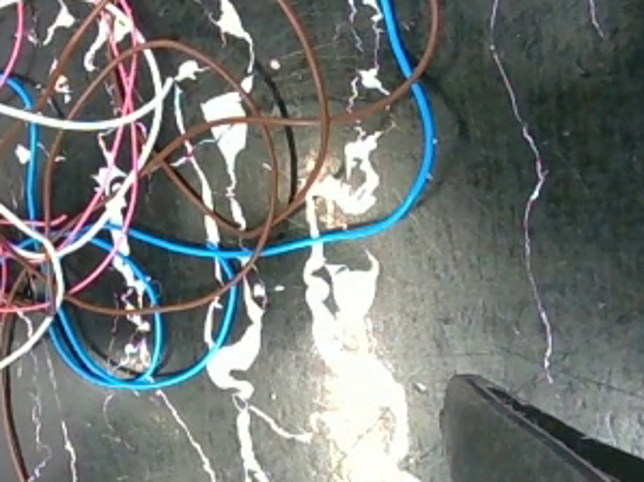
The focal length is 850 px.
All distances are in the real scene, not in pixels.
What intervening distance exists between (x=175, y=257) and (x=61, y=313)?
0.052 meters

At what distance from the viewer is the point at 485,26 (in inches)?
8.68

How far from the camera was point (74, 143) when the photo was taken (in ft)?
0.896

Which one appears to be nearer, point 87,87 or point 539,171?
point 539,171

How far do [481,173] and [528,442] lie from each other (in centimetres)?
12.5

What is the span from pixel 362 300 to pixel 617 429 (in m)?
0.075

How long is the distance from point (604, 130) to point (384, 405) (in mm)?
97

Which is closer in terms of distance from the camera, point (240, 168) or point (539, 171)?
point (539, 171)

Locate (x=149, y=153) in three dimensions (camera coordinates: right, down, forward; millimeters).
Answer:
(-53, -27, 254)

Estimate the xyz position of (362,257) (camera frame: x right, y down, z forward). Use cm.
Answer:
(1.1, 0.5, 24.5)

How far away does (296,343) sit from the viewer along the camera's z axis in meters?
0.259

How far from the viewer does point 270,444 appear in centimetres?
26.9

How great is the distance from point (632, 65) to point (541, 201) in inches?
1.49

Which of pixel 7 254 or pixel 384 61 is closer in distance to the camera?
pixel 384 61

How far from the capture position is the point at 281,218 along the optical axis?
25.1cm

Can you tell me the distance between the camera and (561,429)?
11.7 centimetres

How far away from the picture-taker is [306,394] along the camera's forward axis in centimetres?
26.1

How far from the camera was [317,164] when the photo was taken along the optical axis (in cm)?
24.3

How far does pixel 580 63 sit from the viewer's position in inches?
8.45

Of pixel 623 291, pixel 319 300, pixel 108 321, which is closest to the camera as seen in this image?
pixel 623 291

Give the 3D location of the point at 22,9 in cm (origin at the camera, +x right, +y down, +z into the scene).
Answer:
(-9.8, -7.6, 27.0)

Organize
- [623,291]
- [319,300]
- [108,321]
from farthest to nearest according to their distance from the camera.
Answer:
[108,321] → [319,300] → [623,291]

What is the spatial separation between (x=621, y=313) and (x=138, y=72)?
0.153 meters
